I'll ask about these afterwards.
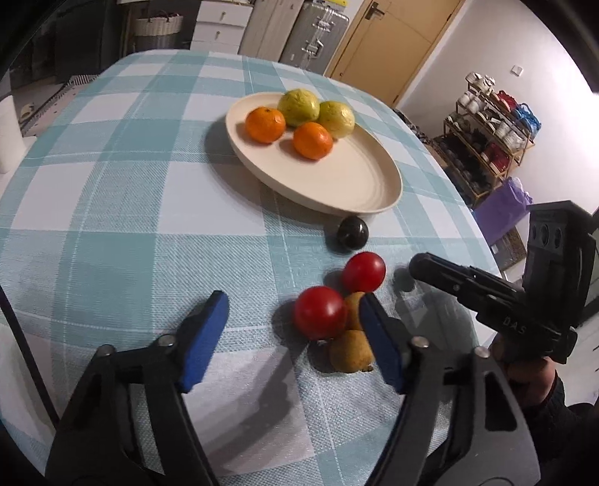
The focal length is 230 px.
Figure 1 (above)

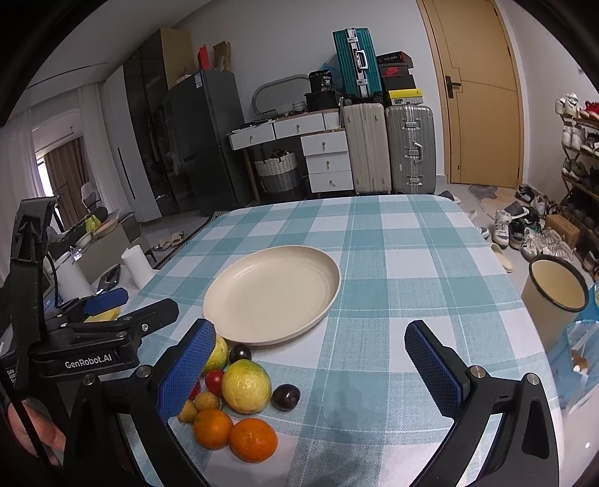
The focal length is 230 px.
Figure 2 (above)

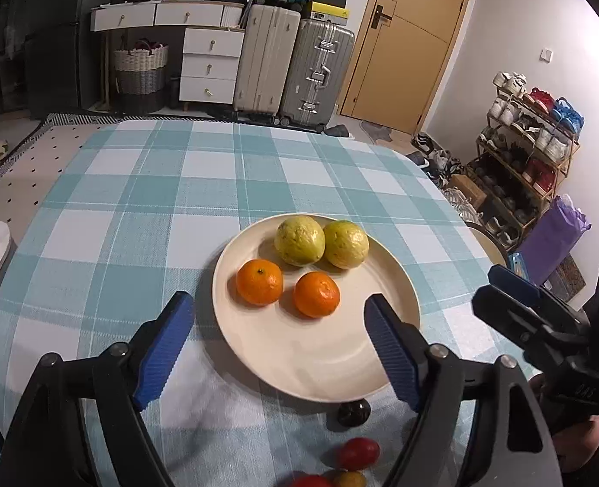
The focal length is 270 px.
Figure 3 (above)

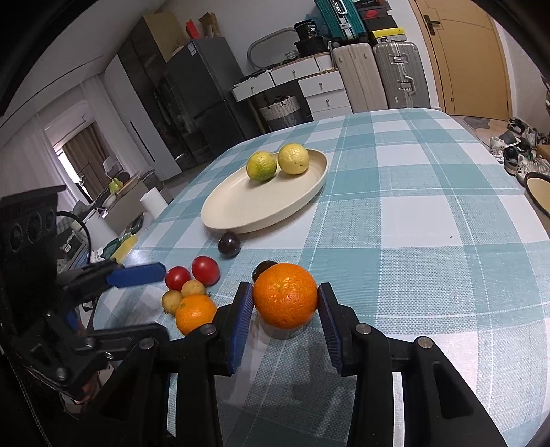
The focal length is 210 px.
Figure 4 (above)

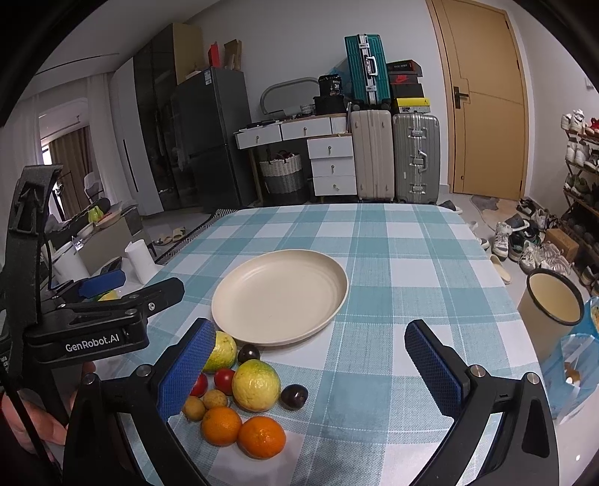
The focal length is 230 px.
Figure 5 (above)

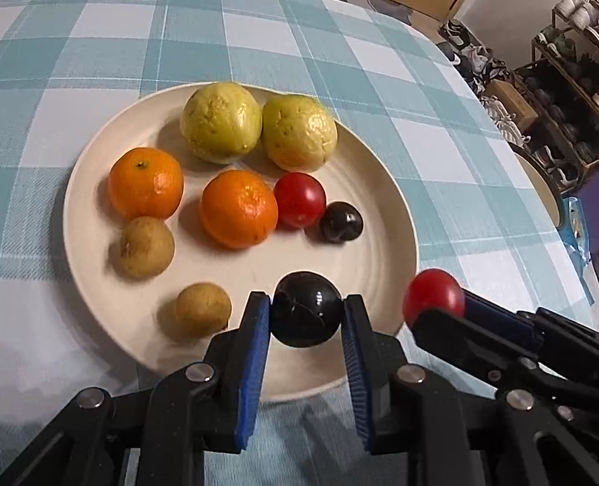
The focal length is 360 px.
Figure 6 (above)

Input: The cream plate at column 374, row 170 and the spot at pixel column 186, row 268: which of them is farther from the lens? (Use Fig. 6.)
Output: the cream plate at column 374, row 170
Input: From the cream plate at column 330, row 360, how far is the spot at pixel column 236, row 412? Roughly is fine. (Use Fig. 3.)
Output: 9 centimeters
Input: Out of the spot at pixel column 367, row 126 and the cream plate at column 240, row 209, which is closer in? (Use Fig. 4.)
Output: the cream plate at column 240, row 209
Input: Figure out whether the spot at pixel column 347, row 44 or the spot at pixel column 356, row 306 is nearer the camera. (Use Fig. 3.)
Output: the spot at pixel column 356, row 306
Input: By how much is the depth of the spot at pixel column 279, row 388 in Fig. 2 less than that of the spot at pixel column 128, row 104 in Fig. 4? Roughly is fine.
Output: 202 centimeters
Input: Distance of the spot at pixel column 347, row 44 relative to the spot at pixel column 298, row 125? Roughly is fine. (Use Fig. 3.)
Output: 64 centimeters
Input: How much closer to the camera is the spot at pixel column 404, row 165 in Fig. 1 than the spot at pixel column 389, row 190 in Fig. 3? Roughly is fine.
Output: 11 centimeters
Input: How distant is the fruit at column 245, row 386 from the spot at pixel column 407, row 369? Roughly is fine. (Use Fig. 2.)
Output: 15 centimeters
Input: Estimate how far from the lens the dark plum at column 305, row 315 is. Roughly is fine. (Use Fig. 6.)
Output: 12 centimeters
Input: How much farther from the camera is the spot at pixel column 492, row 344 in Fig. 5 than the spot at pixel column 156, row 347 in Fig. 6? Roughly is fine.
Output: 5 centimeters
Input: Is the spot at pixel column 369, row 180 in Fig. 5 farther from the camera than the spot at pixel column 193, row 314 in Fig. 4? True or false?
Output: true
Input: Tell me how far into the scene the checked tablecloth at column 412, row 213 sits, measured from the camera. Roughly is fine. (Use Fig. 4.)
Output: 18 centimeters
